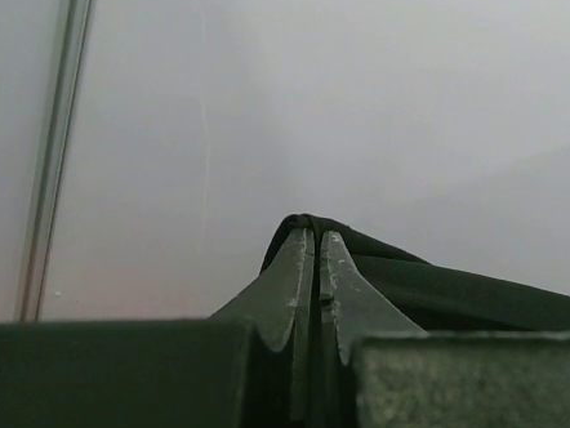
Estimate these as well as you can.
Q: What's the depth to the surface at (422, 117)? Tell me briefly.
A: The range from the camera to the surface at (422, 117) is 72.5 cm.
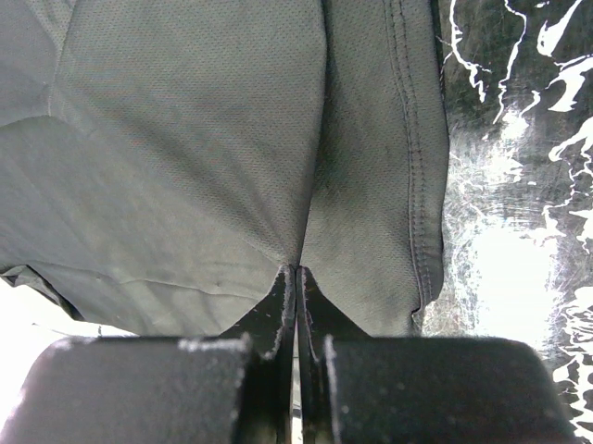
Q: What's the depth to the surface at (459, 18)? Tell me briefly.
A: The range from the camera to the surface at (459, 18) is 11.2 cm.
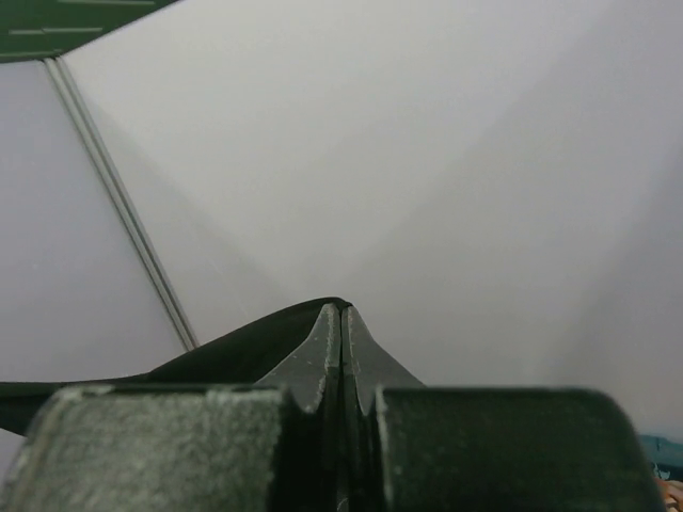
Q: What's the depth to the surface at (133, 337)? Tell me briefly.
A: The range from the camera to the surface at (133, 337) is 97.9 cm.
